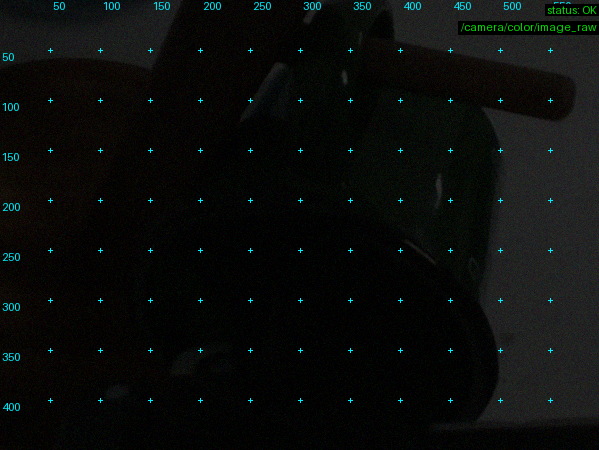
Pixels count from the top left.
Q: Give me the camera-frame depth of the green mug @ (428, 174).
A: about 0.191 m
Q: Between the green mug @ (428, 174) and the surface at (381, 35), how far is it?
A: about 0.035 m
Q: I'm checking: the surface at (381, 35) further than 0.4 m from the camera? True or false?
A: false
